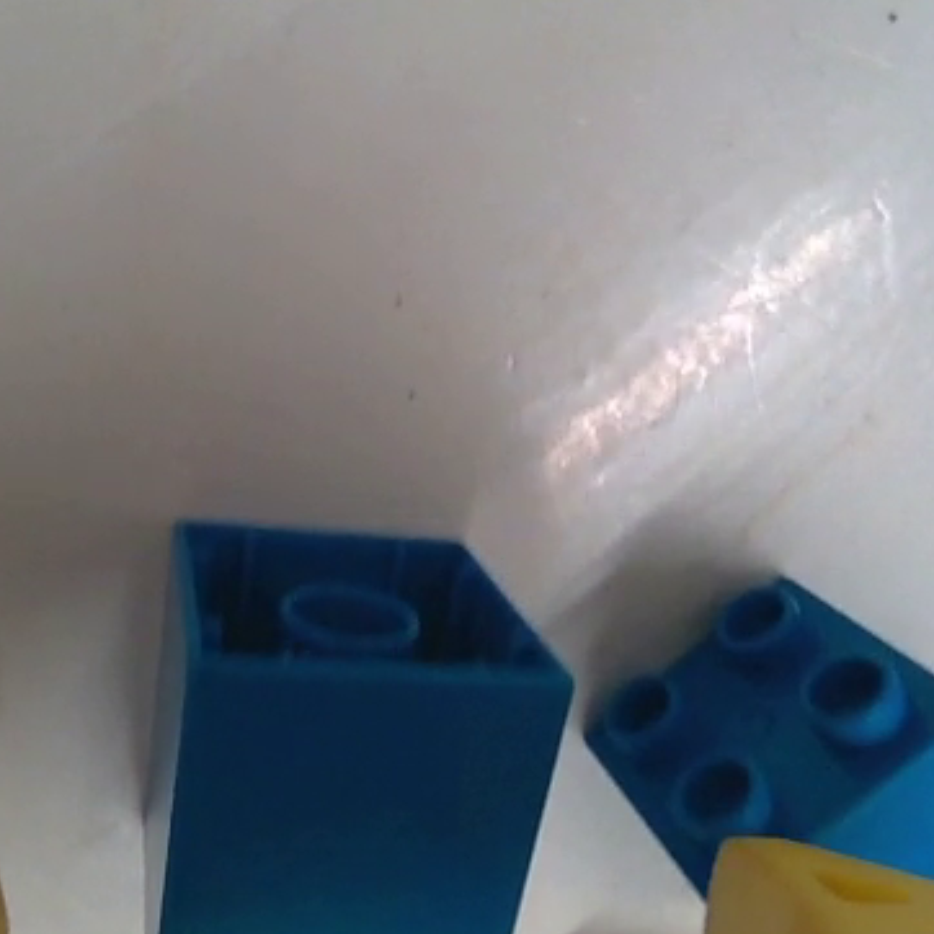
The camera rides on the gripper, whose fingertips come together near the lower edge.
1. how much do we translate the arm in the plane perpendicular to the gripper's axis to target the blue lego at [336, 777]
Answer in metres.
left: 0.002, then up: 0.017
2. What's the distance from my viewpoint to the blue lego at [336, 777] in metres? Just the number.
0.083
